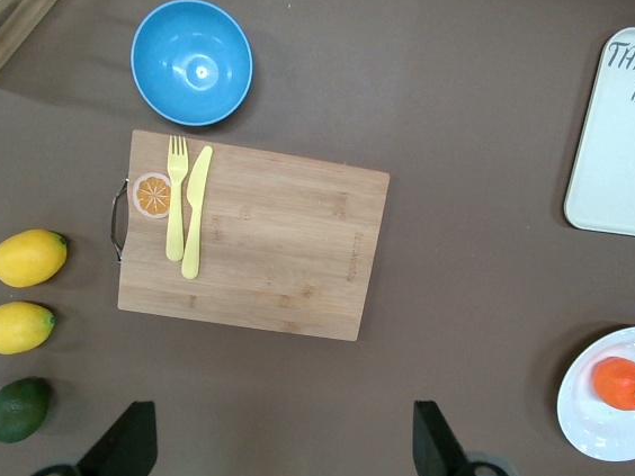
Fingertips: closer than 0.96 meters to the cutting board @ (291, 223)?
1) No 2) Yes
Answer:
2) Yes
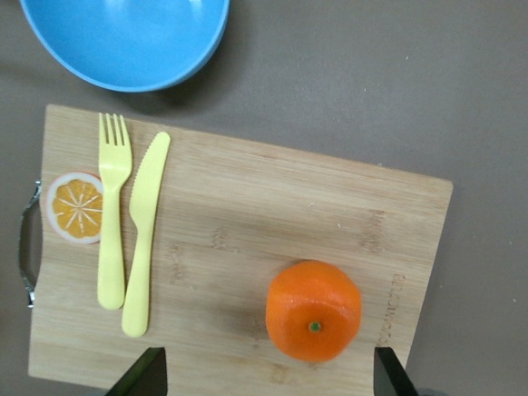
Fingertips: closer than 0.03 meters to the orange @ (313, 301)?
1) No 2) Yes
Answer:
1) No
